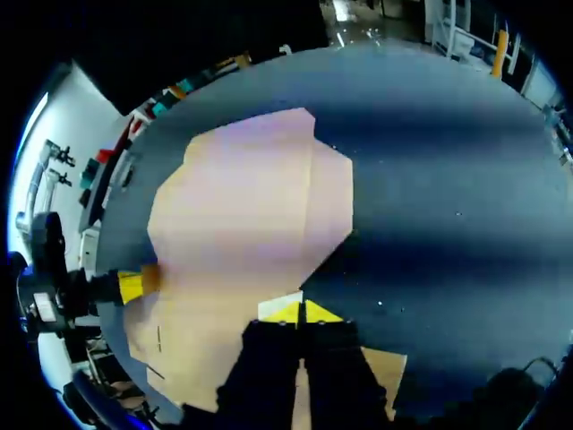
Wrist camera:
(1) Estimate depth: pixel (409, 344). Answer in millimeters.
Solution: 103 mm
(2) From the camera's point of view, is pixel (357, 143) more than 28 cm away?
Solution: nope
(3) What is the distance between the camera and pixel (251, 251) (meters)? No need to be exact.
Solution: 0.16 m
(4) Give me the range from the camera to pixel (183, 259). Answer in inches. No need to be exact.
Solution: 7 in
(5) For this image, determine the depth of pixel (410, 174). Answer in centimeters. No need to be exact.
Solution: 13 cm
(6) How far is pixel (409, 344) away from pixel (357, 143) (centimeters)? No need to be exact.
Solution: 17 cm
